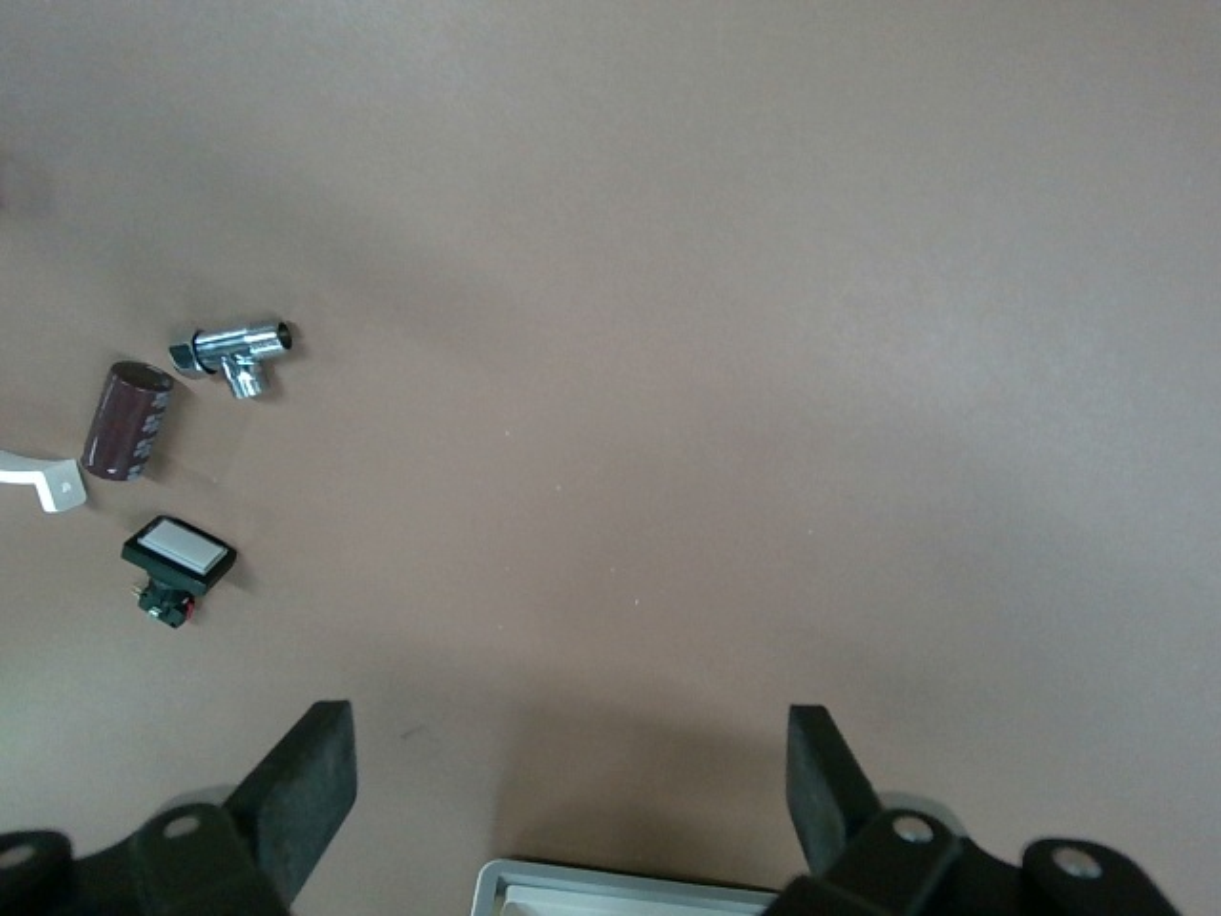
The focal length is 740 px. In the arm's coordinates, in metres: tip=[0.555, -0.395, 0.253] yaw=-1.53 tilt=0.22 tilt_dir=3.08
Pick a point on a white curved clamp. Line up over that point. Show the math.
White curved clamp: pixel (58, 481)
Spot straight below the gripper: (607, 437)
Gap right in the picture ≈ -0.310 m
Gap up in the picture ≈ -0.017 m
Picture right, in the arm's axes = (cos(yaw), sin(yaw)) = (cos(-1.53), sin(-1.53)) = (0.041, -0.999)
Picture up, in the arm's axes = (-sin(yaw), cos(yaw)) = (0.999, 0.041)
Move = gap right * picture right + gap up * picture up = -0.310 * (0.041, -0.999) + (-0.017) * (0.999, 0.041) = (-0.030, 0.309) m
New position = tip + move = (0.555, -0.395) + (-0.030, 0.309) = (0.525, -0.086) m
Length of the move = sqrt((-0.030)^2 + 0.309^2) = 0.310 m
Lined up already (within 0.02 m)? 0.310 >= 0.02, so no
